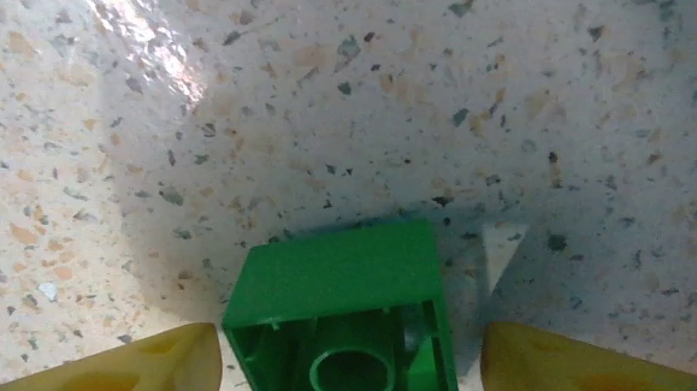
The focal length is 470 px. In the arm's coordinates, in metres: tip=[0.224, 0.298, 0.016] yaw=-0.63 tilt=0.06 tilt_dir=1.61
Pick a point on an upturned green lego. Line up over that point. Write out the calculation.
Upturned green lego: at (340, 294)
Spot straight below the gripper: (350, 346)
Error right in the picture: about -0.001 m
Error up in the picture: about 0.025 m
Picture right, in the arm's axes = (cos(yaw), sin(yaw)) = (cos(-0.63), sin(-0.63)) = (0.808, -0.589)
Picture up, in the arm's axes = (-sin(yaw), cos(yaw)) = (0.589, 0.808)
Move = error right * picture right + error up * picture up = -0.001 * (0.808, -0.589) + 0.025 * (0.589, 0.808) = (0.014, 0.021) m
Target = tip + move = (0.224, 0.298) + (0.014, 0.021) = (0.238, 0.319) m
Distance to move = sqrt(0.014^2 + 0.021^2) = 0.025 m
Already lined up (within 0.02 m)? 0.025 >= 0.02, so no
